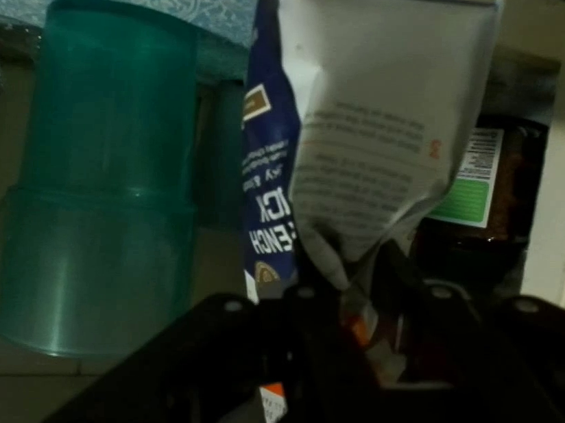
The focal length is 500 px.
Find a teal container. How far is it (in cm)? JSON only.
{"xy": [109, 139], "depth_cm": 21.5}
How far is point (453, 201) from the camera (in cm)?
36.2
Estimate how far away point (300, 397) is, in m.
0.099
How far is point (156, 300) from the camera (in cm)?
22.5
